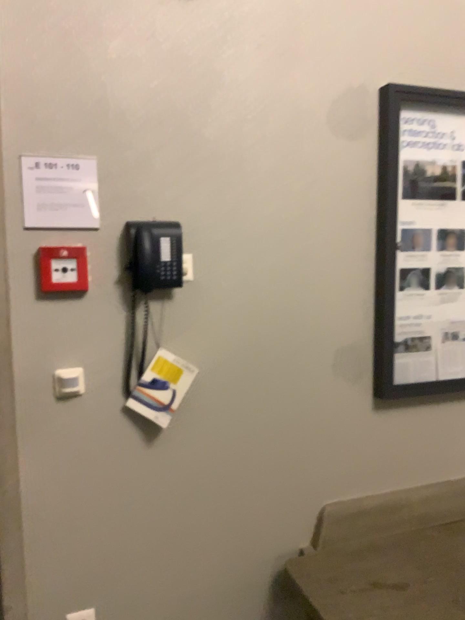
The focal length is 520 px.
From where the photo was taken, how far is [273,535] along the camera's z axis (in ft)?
6.22

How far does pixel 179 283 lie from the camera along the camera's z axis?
169 centimetres

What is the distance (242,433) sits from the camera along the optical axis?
1821 millimetres

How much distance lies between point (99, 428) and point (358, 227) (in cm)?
114

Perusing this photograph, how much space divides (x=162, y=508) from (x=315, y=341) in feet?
2.56

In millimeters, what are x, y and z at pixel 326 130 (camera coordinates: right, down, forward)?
(336, -608, 1836)

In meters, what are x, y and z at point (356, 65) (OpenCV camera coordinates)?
(0.44, -0.84, 1.85)

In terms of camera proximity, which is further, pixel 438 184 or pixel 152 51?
pixel 438 184

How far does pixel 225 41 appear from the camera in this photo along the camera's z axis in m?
1.69

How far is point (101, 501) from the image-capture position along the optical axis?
65.9 inches

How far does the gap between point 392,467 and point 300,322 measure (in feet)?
2.37

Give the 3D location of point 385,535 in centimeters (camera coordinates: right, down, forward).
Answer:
(58, 88, 197)

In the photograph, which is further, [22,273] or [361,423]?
[361,423]

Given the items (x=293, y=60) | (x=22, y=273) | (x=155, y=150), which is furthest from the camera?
(x=293, y=60)

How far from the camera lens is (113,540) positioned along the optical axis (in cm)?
170

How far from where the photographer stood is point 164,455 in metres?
1.74

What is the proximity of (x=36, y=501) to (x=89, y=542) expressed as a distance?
22 centimetres

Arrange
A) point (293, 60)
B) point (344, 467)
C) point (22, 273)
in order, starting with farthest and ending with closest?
point (344, 467) → point (293, 60) → point (22, 273)

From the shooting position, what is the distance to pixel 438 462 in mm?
2135

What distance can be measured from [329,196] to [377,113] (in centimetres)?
34

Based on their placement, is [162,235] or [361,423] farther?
[361,423]

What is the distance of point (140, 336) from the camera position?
1670 millimetres

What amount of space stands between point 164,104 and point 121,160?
229 millimetres
